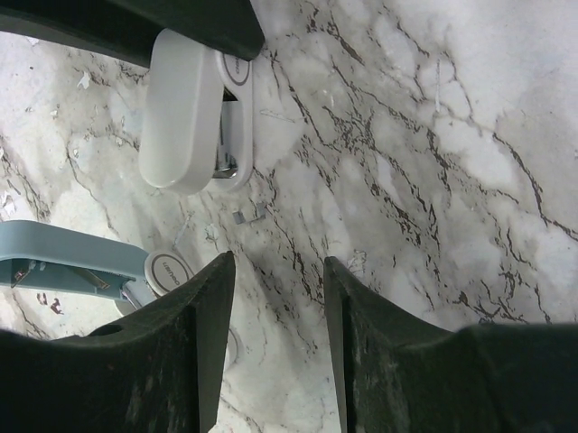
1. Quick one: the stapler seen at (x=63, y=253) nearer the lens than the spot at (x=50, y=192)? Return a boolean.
true
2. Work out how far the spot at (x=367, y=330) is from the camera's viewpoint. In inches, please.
Close to 2.9in.
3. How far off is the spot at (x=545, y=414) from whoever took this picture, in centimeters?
Depth: 2.8cm.
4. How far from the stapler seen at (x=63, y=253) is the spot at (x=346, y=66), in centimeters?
Looks like 12.8cm.
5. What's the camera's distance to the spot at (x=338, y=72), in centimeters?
Roughly 13.9cm from the viewpoint.
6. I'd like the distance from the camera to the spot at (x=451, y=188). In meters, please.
Around 0.133m.
